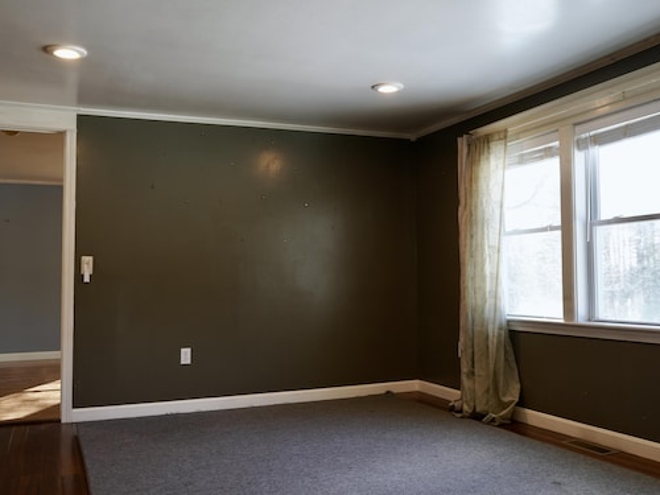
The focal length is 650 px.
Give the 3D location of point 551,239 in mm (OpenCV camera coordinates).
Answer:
(1427, -51, 4110)

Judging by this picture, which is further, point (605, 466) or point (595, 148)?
point (595, 148)

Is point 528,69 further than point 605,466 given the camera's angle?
Yes

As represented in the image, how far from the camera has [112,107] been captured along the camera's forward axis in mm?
4639

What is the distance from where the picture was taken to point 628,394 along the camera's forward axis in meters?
3.44

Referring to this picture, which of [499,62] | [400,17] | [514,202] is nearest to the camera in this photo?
[400,17]

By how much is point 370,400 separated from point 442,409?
2.06 ft

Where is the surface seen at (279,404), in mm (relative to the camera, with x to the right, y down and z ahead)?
(-388, 1206, 4980)

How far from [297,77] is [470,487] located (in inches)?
98.2

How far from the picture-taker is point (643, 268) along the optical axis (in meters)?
3.45

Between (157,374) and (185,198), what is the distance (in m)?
1.31

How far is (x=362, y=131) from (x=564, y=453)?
3027 millimetres

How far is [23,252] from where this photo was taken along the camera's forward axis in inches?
329

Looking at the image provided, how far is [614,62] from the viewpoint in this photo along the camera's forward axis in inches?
138

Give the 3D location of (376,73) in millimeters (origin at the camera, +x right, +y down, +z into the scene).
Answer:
(280, -1039, 3845)

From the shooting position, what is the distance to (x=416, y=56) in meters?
3.55

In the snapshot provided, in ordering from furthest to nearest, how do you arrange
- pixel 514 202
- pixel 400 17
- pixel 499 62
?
pixel 514 202 > pixel 499 62 > pixel 400 17

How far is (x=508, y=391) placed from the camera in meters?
4.25

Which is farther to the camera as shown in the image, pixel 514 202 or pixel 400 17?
pixel 514 202

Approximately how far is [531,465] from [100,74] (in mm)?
3246

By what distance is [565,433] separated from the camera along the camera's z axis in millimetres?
3863

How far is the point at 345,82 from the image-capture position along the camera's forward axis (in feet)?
13.2

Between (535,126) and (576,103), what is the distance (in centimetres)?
40
